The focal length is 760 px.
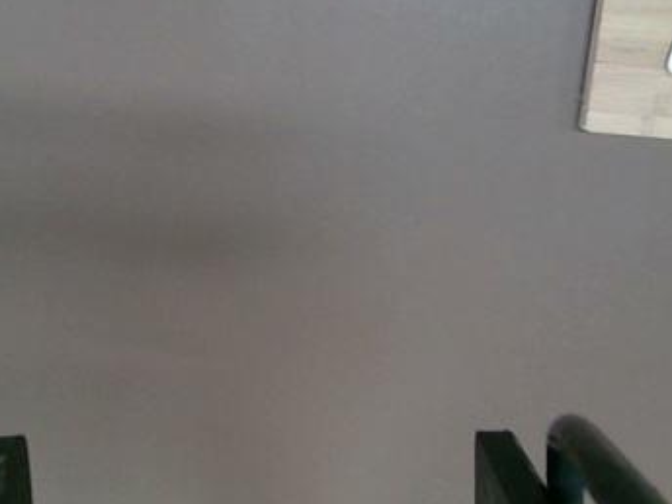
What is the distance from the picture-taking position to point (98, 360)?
66.9 cm

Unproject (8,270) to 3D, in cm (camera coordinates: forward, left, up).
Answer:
(64.4, 28.2, -1.6)

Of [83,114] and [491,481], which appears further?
[83,114]

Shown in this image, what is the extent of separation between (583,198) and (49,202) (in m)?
0.445

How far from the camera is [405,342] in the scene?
0.667 meters

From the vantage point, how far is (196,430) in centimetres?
69.0

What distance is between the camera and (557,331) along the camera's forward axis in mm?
665

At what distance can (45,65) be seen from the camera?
593mm

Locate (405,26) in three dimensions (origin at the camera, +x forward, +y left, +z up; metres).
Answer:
(0.588, -0.055, 0.179)

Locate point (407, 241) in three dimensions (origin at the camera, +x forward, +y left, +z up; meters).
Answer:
(0.640, -0.059, 0.010)

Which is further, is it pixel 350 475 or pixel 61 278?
pixel 350 475

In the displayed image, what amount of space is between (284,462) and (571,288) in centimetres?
29.5

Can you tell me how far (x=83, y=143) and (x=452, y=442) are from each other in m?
0.412

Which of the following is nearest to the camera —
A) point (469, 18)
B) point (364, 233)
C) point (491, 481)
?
point (491, 481)

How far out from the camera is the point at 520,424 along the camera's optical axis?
69.0 cm

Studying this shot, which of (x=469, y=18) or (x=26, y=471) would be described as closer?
(x=26, y=471)

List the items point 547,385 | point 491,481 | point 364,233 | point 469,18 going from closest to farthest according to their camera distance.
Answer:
point 491,481 < point 469,18 < point 364,233 < point 547,385

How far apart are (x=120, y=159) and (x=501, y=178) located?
315 mm

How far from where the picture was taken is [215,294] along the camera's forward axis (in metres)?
0.652

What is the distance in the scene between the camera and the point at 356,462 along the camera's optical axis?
0.700 meters

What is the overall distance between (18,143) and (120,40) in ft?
0.405

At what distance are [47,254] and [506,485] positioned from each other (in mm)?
578

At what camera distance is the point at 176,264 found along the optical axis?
644 mm
